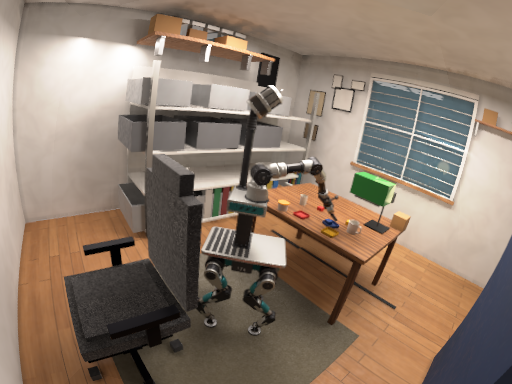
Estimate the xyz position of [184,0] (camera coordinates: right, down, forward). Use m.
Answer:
(-0.764, -2.045, 2.175)

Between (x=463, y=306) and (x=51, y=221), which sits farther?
(x=51, y=221)

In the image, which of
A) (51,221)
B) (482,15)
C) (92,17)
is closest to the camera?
(482,15)

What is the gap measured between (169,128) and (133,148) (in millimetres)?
429

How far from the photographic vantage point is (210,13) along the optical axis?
2612mm

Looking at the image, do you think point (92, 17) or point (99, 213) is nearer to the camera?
point (92, 17)

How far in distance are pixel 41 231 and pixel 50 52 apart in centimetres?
207.2

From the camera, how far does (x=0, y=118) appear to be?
1470 mm

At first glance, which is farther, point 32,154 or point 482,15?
point 32,154

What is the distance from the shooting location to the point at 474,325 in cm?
104.0

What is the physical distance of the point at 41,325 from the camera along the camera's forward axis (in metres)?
1.292

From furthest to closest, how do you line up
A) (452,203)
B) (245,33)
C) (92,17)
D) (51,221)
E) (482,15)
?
(245,33) > (452,203) > (51,221) > (92,17) > (482,15)

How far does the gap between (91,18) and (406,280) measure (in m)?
4.837

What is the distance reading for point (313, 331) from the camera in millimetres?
1853

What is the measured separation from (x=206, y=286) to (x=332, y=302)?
118.0 cm

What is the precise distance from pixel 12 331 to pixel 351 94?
16.218ft

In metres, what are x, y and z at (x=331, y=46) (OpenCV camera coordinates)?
(1.125, -2.168, 3.342)

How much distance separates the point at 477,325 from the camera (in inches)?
38.75

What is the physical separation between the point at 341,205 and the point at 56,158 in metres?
3.319

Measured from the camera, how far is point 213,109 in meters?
2.739

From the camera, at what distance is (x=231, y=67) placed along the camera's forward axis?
3605 mm

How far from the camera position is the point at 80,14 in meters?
1.985

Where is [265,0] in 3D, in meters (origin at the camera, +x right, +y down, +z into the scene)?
(0.092, -1.856, 2.042)
